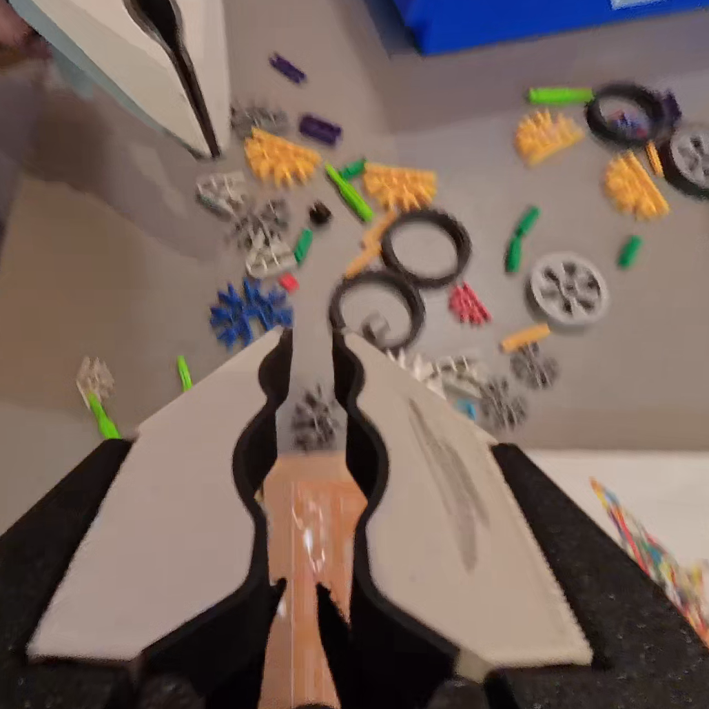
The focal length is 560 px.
Comparing point [177, 459] with point [430, 248], the object at greater depth is point [430, 248].
Between point [4, 342] and point [171, 615], the one more in the foreground is point [171, 615].
Point [88, 307] lies at roughly twenty-five centimetres from the camera.
Judging by eye, point [27, 315] is twenty-four centimetres from the camera.
